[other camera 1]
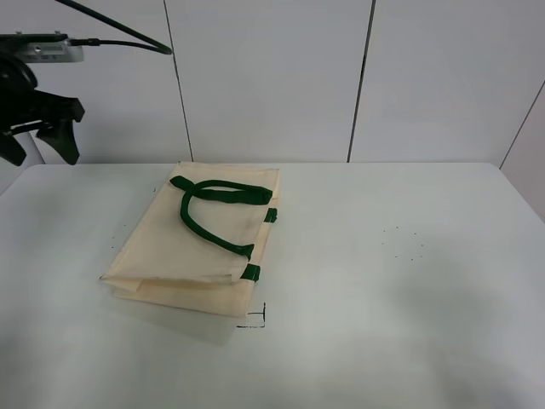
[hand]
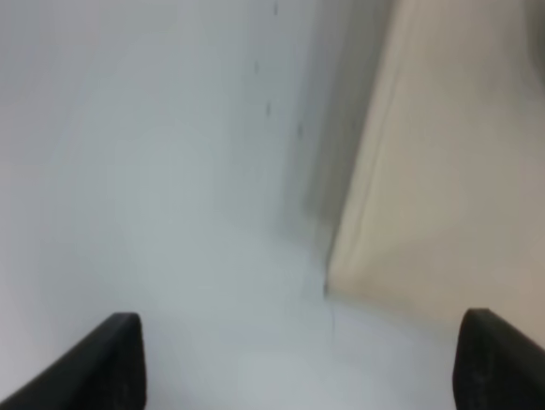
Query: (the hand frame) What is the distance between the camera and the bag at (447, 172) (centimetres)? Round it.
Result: 36 centimeters.
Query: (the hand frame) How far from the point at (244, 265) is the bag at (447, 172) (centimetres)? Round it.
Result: 15 centimeters.
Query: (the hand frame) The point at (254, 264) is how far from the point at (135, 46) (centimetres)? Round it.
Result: 16 centimeters.
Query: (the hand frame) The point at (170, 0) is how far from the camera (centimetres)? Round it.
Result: 35 centimeters.
